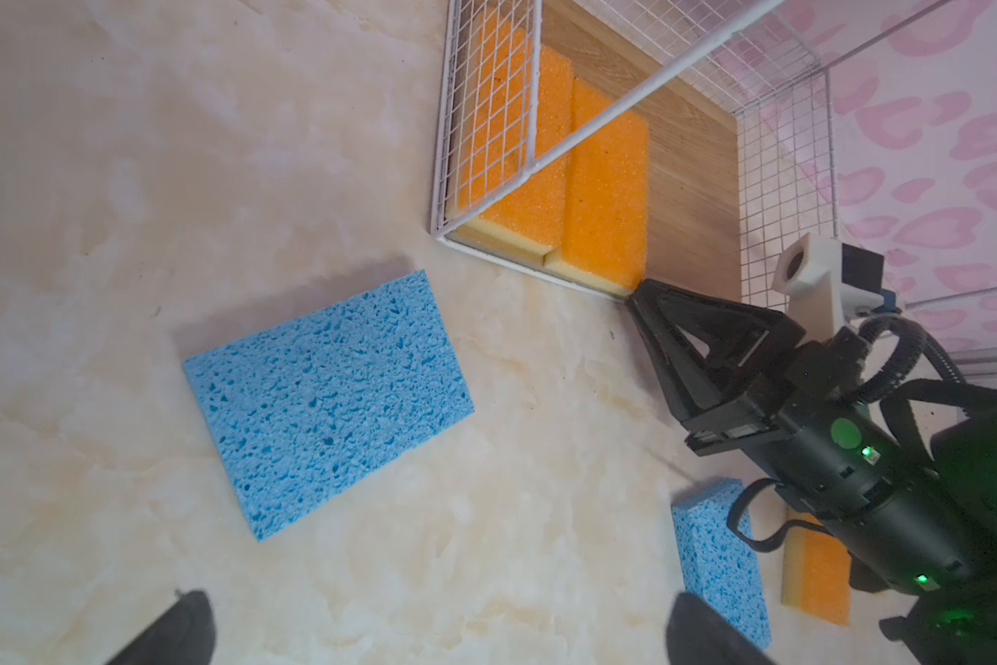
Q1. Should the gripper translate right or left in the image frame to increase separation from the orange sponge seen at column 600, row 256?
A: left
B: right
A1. A

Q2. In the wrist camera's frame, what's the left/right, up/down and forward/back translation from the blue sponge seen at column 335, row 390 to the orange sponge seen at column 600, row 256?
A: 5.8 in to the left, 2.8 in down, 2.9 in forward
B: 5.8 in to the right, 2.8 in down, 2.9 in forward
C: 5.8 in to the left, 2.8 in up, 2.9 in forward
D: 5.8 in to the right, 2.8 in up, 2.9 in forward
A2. D

